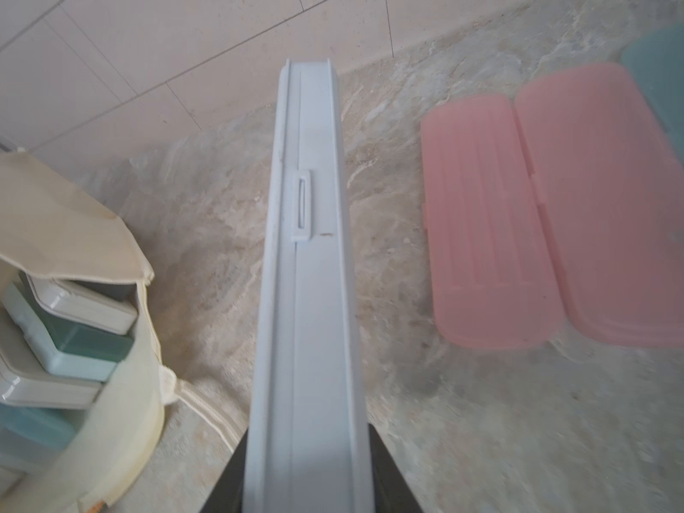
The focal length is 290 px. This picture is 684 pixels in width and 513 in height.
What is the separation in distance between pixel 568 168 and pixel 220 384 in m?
0.340

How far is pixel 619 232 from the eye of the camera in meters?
0.219

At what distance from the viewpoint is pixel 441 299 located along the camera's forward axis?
0.228 meters

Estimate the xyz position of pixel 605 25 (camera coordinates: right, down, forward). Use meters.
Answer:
(0.241, -0.199, 0.307)

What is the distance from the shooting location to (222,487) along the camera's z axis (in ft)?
0.200

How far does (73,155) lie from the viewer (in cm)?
47.9

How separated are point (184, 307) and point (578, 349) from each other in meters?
0.351

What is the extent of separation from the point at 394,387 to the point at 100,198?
0.604m

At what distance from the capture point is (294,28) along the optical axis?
14.61 inches

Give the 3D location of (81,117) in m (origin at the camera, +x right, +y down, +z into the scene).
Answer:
(-0.428, -0.212, 0.433)

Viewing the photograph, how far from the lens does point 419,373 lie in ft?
0.706

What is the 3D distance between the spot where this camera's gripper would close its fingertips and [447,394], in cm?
14.3

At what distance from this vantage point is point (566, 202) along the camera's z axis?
0.238 meters

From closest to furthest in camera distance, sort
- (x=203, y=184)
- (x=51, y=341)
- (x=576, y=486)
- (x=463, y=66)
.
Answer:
(x=576, y=486) → (x=51, y=341) → (x=463, y=66) → (x=203, y=184)

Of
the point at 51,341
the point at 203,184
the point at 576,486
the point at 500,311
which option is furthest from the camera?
the point at 203,184

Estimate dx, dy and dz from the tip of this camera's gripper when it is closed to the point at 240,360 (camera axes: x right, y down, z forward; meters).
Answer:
(-0.088, 0.038, 0.169)

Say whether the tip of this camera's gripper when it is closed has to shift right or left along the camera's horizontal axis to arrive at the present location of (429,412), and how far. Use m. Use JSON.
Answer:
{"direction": "right", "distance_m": 0.069}

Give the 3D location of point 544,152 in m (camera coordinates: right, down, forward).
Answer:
(0.165, -0.079, 0.262)

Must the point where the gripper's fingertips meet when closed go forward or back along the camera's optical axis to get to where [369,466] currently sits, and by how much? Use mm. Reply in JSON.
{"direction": "back", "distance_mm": 28}

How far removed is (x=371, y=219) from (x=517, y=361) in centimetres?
15.6

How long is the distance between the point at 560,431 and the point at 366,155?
26.9cm

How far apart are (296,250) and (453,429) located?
175 mm

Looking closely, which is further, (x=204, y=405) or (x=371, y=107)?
(x=371, y=107)

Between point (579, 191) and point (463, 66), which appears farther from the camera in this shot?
point (463, 66)

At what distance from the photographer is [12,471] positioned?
24.1 cm

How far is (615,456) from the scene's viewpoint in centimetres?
17.2

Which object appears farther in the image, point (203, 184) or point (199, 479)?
point (203, 184)
